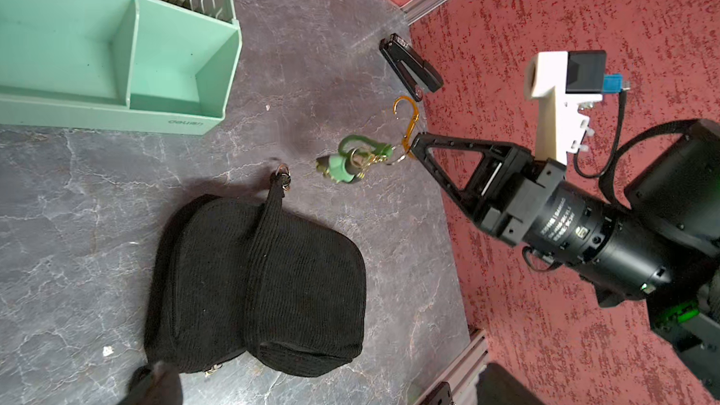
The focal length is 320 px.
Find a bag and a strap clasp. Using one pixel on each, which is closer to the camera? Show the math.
Bag: pixel (255, 292), depth ≈ 28.8 cm
Strap clasp: pixel (284, 174), depth ≈ 39.3 cm
Comparison: 28.8 < 39.3
Answer: bag
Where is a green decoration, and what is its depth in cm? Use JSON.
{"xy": [348, 164], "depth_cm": 30.5}
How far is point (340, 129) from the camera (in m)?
0.507
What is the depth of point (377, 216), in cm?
53.5
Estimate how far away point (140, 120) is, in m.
0.271
